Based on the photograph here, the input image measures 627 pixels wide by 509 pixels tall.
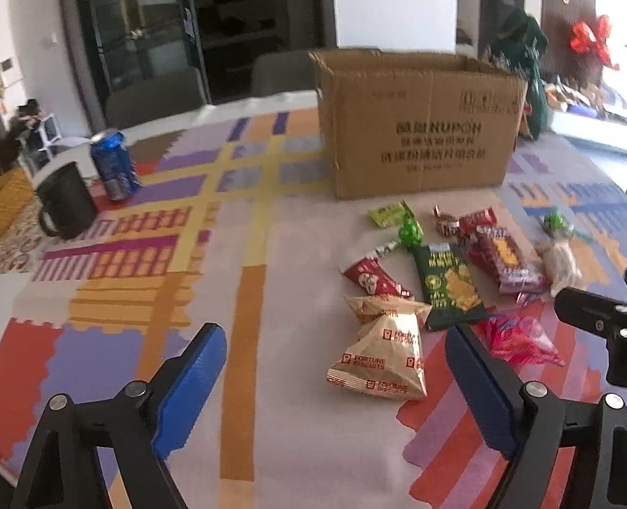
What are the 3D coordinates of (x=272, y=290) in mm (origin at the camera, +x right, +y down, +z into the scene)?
(-36, 32, 268)

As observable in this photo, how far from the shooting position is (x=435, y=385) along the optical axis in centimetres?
19.0

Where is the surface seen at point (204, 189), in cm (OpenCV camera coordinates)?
(-15.5, -9.0, 40.8)

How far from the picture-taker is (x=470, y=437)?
0.158 m

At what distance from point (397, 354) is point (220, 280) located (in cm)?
17.7

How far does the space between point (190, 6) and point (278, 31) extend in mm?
521

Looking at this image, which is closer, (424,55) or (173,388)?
(173,388)

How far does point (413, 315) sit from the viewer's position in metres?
0.200

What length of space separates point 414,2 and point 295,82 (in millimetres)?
935

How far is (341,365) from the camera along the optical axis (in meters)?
0.187

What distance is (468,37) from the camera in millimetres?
2604

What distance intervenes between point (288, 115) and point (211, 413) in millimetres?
560

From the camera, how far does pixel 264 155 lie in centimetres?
45.9

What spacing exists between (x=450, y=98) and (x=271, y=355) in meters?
0.291

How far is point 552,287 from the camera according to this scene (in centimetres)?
21.6

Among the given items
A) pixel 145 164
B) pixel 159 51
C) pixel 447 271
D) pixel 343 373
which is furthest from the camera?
pixel 159 51

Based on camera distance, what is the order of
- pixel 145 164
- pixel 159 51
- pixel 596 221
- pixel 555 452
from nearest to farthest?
pixel 555 452, pixel 596 221, pixel 145 164, pixel 159 51

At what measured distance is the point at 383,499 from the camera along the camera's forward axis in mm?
140

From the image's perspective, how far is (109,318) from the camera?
0.261 m

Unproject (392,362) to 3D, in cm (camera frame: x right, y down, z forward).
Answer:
(4.9, 6.9, 18.3)

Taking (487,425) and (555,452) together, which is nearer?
(555,452)

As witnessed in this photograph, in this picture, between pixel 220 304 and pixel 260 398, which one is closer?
pixel 260 398

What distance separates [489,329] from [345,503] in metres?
0.163
